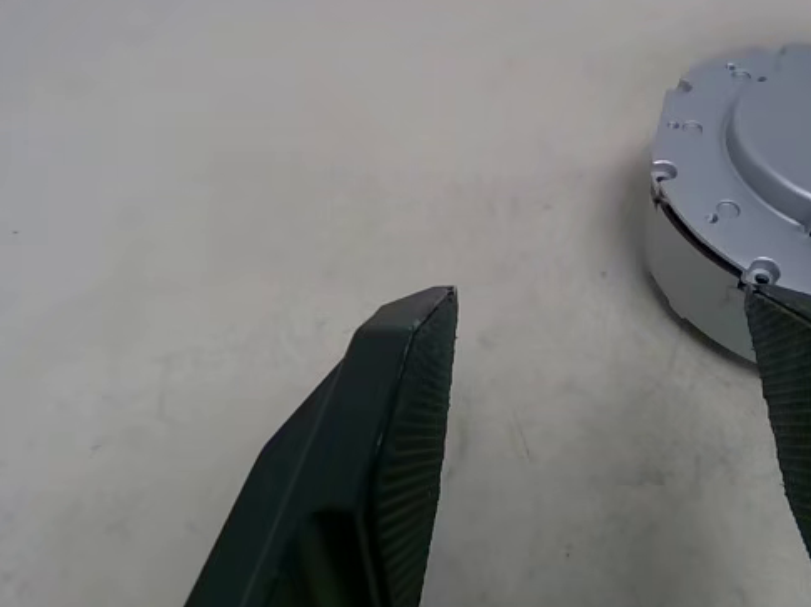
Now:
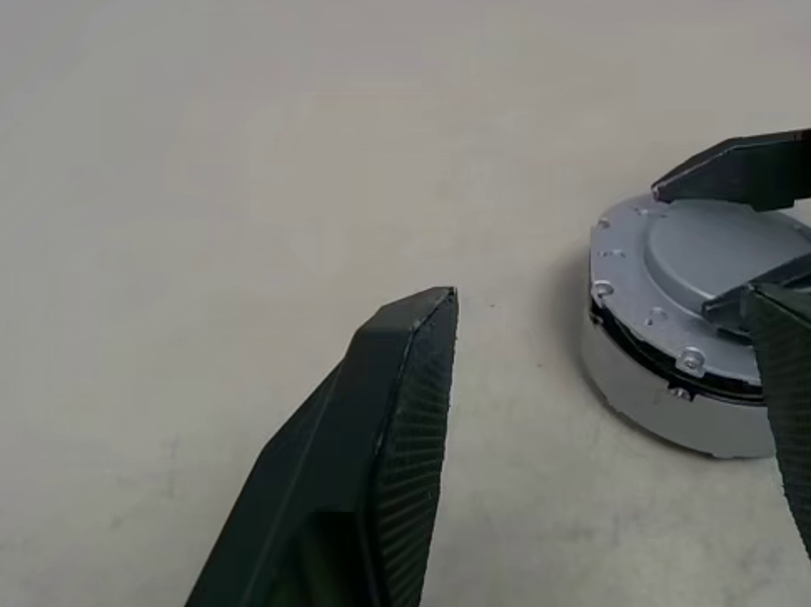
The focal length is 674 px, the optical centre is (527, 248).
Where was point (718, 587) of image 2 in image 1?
out of view
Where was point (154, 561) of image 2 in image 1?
hidden
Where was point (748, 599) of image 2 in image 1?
out of view
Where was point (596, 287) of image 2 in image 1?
moved
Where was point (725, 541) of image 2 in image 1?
out of view
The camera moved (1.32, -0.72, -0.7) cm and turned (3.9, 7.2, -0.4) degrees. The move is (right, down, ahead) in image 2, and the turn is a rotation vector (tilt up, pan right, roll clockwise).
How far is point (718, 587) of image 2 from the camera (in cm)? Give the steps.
Match in image 1: out of view, so can't triangulate
Estimated depth ≈ 15.6 cm
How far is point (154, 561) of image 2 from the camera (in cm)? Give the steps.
Match in image 1: hidden, so can't triangulate
Estimated depth ≈ 15.2 cm
